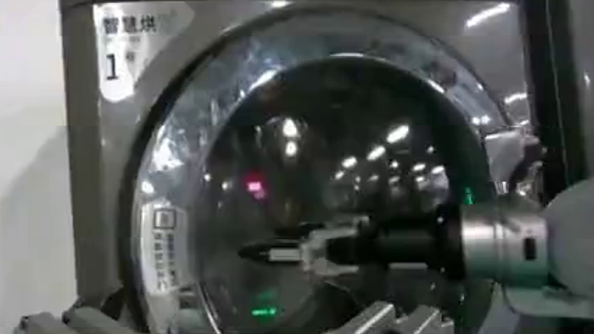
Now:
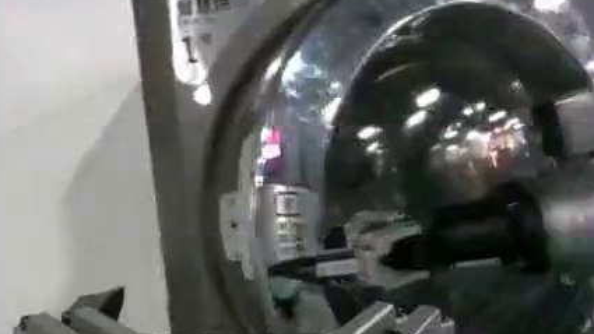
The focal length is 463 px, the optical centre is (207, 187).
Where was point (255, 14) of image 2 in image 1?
[179, 38]
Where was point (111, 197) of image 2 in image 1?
[45, 218]
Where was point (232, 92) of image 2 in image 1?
[152, 114]
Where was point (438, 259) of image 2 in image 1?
moved
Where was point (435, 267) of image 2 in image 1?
moved
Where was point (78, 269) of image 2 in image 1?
[5, 291]
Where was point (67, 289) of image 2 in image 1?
out of view
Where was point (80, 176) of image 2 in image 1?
[13, 195]
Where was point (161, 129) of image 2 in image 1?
[81, 144]
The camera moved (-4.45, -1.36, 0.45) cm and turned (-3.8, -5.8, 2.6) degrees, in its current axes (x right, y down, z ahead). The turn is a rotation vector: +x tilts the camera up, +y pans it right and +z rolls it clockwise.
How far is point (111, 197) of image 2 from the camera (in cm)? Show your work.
Same point in image 1: (45, 218)
Lens distortion: small
With the camera's turn undone = (45, 218) rotated by (3.8, 5.8, -2.6) degrees = (97, 193)
Disparity in x = 97 - 111 = -14 px
Pixels from centre = 97 - 207 = -110 px
Depth = (focal length · move right - pixels from centre · move ahead) / disparity = (463 · (-4.45) - (-110) · 0.45) / (-14) = (-2060.35 - (-49.5)) / (-14) = -2010.85 / (-14) = 143.6 cm
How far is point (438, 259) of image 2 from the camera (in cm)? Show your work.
Same point in image 1: it moved, so can't triangulate
Depth ≈ 31.9 cm
